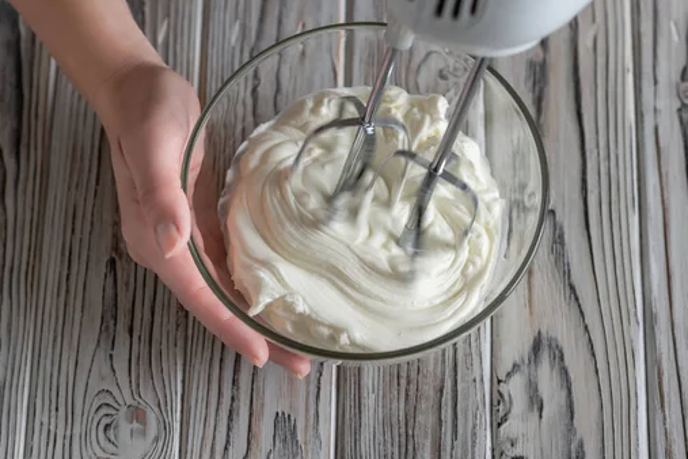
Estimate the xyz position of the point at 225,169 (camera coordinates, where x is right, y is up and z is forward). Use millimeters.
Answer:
(-95, 49, 654)

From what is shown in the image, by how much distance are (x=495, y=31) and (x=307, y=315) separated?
0.29 meters

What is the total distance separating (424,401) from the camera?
2.22 feet

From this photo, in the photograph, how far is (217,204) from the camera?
64cm

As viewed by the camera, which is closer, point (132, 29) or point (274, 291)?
point (274, 291)

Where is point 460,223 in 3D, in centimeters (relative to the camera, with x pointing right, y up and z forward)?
(9, 0, 59)

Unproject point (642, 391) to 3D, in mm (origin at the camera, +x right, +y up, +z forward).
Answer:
(253, -137, 679)

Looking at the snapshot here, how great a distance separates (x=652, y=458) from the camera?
2.18 feet

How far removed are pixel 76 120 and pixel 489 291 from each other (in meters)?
0.41

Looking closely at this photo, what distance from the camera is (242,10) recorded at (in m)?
0.78

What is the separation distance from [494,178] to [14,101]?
0.44m

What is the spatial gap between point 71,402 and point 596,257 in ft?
1.53

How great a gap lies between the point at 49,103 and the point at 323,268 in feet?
1.13

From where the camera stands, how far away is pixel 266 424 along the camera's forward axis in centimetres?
67

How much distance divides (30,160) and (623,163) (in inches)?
21.3

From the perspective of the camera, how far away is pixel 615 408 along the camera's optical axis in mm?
675

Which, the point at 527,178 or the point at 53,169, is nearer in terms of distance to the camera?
the point at 527,178

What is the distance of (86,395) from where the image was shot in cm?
68

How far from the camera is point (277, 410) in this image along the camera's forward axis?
26.6 inches

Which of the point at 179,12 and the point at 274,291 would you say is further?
the point at 179,12

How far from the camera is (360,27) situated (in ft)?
2.16
